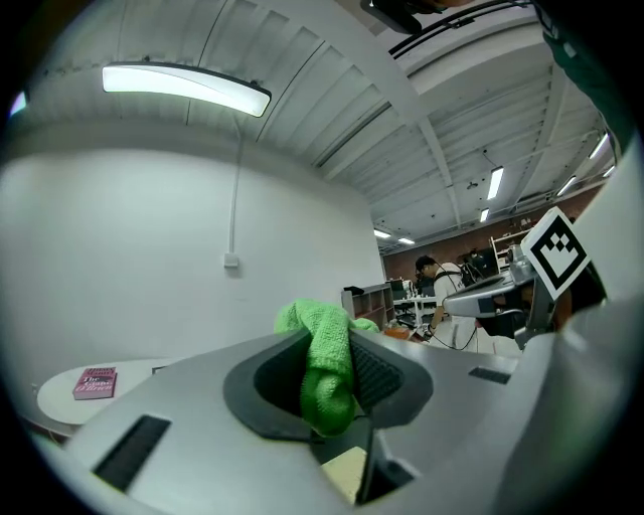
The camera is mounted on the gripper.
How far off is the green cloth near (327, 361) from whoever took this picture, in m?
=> 0.094 meters.
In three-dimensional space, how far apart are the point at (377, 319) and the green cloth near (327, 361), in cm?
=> 191.1 centimeters.
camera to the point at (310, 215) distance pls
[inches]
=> 55.9 inches.
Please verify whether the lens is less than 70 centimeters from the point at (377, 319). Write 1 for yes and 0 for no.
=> 0
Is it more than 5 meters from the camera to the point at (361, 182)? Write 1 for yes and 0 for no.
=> 0
